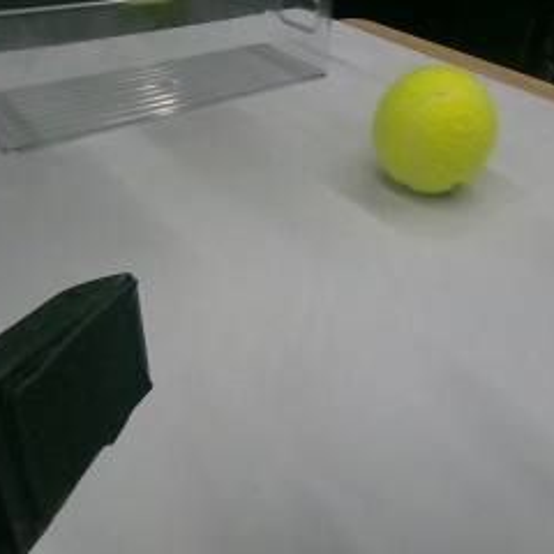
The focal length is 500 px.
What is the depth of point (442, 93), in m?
0.244
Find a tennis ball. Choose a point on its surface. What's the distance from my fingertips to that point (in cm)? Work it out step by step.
Where the fingertips would meet: at (387, 305), depth ≈ 11.2 cm
Tennis ball: at (435, 128), depth ≈ 24.3 cm
Forward = object depth - fingertip depth = 24.3 - 11.2 = 13.1 cm
Right of the fingertips ≈ 3.4 cm
Down from the fingertips ≈ -7.8 cm
Distance = √(forward² + right² + down²) = √(13.1² + 3.4² + (-7.8)²) = 15.6 cm
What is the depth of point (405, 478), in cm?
15.5
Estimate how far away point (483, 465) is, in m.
0.160
